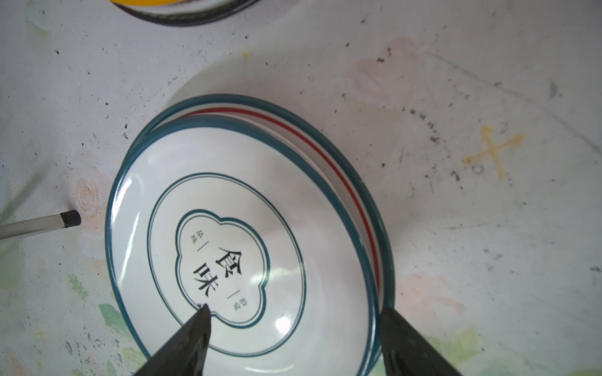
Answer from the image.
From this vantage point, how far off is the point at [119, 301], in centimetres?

Maybe 16.7 centimetres.

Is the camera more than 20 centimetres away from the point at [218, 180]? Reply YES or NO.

NO

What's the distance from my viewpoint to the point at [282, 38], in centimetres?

It's about 12.8 centimetres away.

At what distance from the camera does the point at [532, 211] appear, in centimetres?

It's 10.7 centimetres away.

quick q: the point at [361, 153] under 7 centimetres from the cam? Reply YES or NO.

NO

